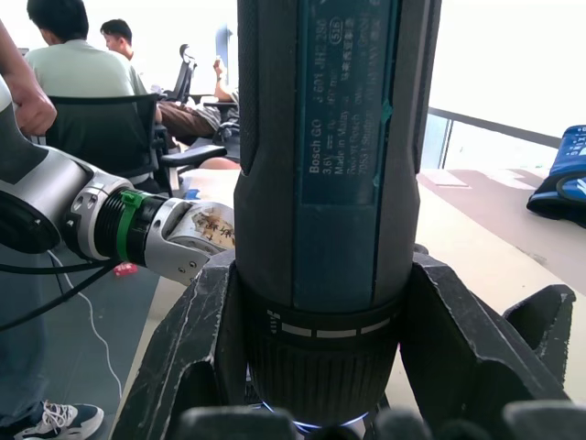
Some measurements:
1. What's the camera-distance offset of the spot at (x=206, y=182) beyond the table at (x=477, y=240)? Report lengths in meters. Just the number.
0.166
2. Estimate depth: the spot at (x=385, y=331). Report lengths in meters. Just the number.
0.075
3. From the camera's point of view, is the spot at (x=524, y=269) or the spot at (x=367, y=324) farther away?
spot at (x=524, y=269)
4. How far is the spot at (x=216, y=249) from where the picture was taken? Report lengths in meters. Just the number.
0.251
